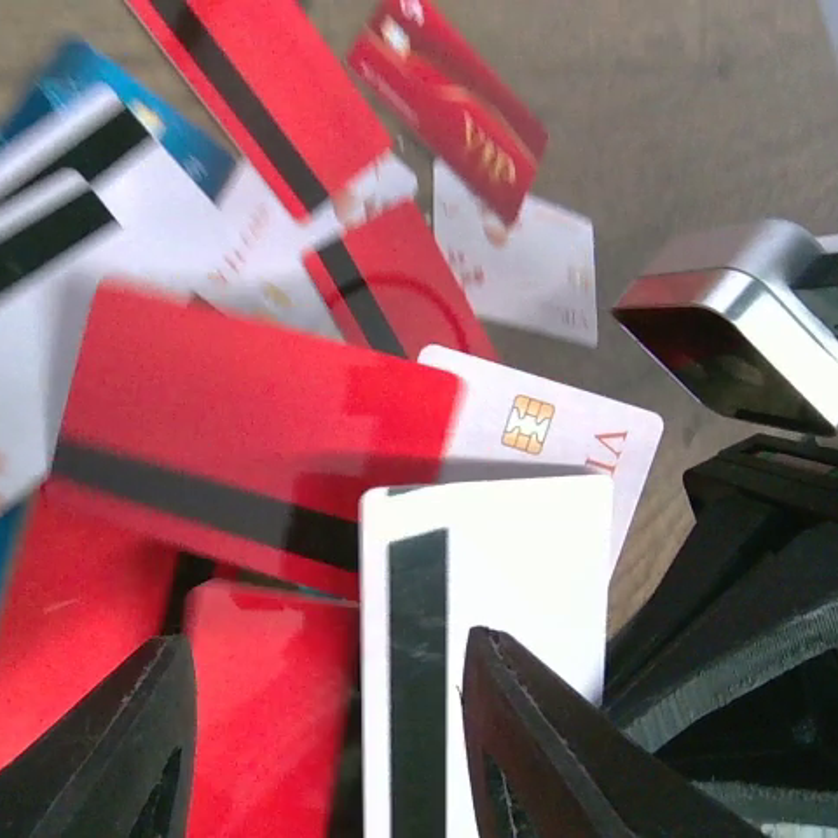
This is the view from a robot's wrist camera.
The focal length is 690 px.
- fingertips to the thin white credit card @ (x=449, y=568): 5.1 cm
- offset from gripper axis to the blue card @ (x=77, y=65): 6.6 cm to the left and 8.2 cm up
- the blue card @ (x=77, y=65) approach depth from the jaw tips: 12.9 cm
